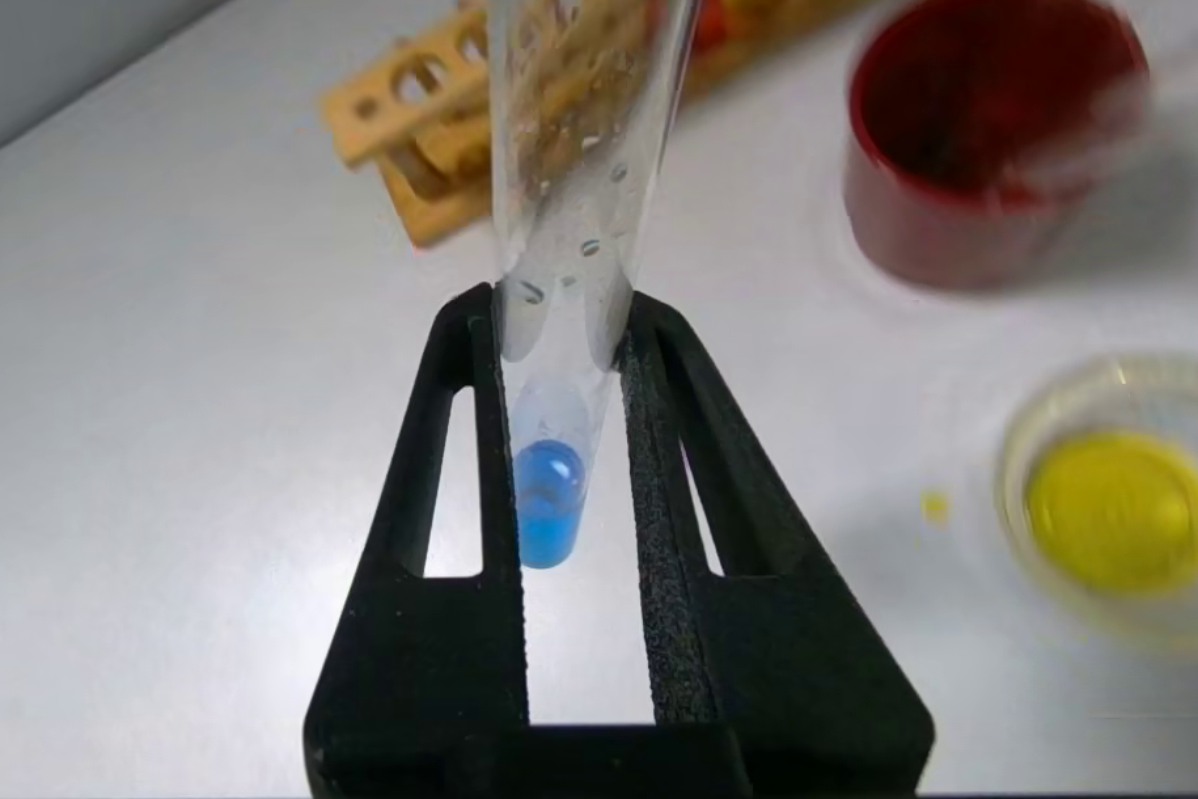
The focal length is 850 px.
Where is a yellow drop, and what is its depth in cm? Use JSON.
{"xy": [1120, 494], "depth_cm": 28.9}
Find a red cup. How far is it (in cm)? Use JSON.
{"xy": [986, 72], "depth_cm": 29.3}
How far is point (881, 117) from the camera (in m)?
0.30
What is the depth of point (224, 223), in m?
0.46
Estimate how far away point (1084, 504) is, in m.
0.29
